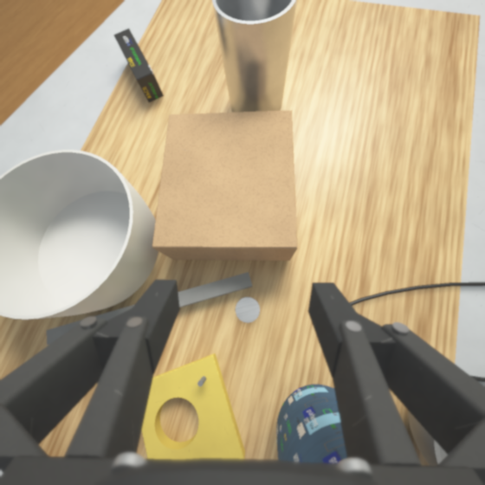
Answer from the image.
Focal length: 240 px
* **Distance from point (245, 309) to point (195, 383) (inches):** 2.8 in
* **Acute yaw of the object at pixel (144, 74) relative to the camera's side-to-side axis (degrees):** 63 deg
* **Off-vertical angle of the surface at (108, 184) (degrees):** 7 deg
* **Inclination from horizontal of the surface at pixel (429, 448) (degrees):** 87 deg
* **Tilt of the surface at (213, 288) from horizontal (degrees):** 0 deg
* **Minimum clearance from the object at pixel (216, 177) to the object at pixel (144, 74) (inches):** 3.2 in
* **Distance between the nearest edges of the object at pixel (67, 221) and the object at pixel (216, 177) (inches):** 0.4 in
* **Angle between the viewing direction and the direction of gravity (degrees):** 16 deg
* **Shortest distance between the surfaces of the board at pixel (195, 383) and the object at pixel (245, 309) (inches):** 1.4 in
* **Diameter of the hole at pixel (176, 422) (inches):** 1.4 in
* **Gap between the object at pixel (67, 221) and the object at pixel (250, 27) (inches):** 5.3 in
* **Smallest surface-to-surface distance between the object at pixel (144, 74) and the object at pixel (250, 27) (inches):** 3.2 in
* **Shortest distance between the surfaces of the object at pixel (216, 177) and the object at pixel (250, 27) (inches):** 1.1 in
